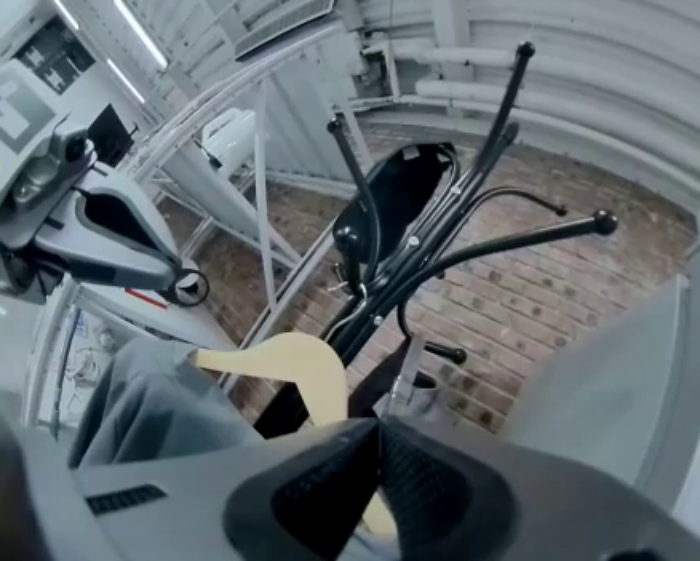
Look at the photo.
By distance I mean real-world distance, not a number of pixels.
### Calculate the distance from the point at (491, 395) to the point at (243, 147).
43.1 inches.

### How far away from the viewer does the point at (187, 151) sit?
20.6 inches.

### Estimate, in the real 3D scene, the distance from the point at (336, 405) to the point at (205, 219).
63.1 inches.

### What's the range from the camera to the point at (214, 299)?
46.5 inches.

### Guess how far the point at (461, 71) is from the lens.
37.1 inches.

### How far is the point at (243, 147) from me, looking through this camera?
29.4 inches.

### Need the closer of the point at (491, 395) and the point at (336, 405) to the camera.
The point at (336, 405).

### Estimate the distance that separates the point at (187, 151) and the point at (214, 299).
32.6 inches.

